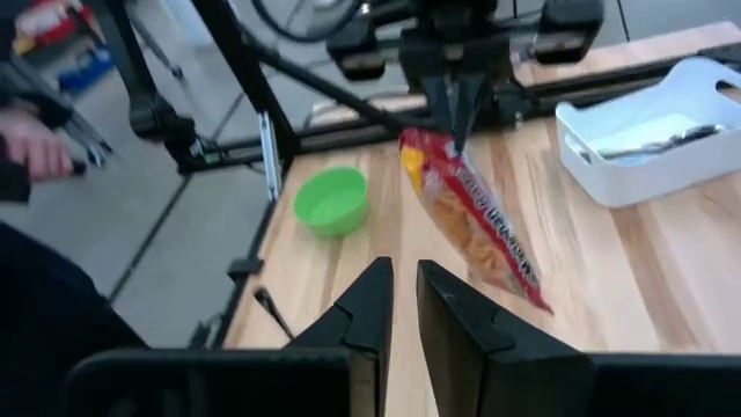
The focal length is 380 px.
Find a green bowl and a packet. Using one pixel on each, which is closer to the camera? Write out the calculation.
Green bowl: at (330, 204), depth: about 60.9 cm
Packet: at (456, 197), depth: about 24.0 cm
Comparison: 24.0 < 60.9
Closer to the camera: packet
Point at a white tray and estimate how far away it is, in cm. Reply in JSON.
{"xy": [680, 104], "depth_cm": 49.4}
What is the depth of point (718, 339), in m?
0.34
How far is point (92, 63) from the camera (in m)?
3.33
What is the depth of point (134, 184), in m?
2.64
